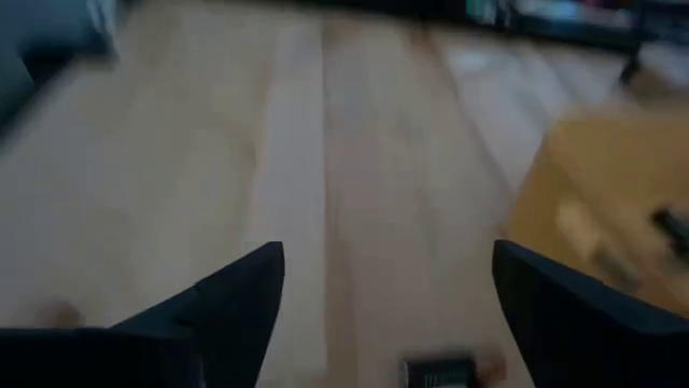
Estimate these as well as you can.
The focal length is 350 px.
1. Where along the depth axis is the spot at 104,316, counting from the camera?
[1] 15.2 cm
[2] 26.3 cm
1
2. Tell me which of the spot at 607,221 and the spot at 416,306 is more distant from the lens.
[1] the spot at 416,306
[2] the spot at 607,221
1
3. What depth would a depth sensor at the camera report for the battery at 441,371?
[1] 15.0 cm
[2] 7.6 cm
1
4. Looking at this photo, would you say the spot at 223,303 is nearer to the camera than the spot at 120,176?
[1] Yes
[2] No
1
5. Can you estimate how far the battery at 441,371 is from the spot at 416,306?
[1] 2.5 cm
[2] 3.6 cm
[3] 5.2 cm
2
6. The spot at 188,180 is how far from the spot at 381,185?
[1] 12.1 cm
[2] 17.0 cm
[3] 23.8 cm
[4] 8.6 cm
1
